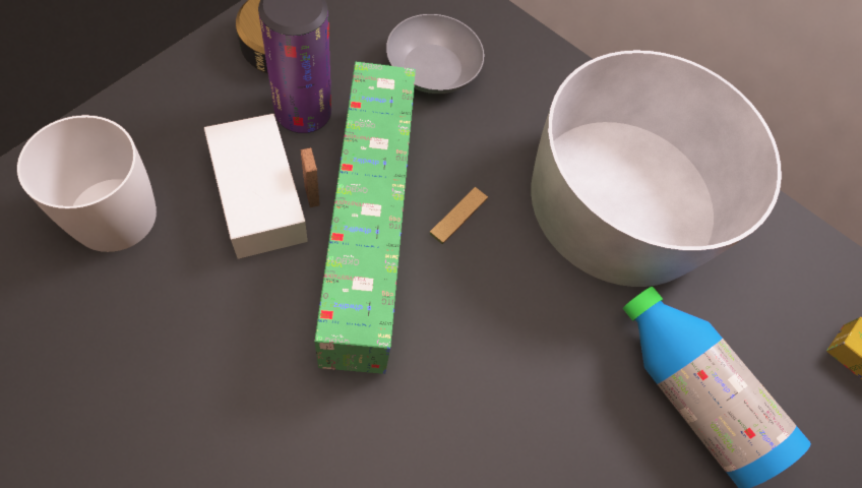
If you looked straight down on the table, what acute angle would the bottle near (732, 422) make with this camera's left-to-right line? 56°
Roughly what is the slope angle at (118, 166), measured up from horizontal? 84°
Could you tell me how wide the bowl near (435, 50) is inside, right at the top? 94 mm
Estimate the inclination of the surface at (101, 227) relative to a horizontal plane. 87°
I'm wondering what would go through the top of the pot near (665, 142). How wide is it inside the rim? 189 mm
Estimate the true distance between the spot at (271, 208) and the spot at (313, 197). 45 mm
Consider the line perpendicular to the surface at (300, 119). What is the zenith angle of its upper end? 90°
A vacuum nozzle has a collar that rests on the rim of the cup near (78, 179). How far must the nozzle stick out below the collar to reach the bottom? 80 mm
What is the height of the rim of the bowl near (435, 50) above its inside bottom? 22 mm
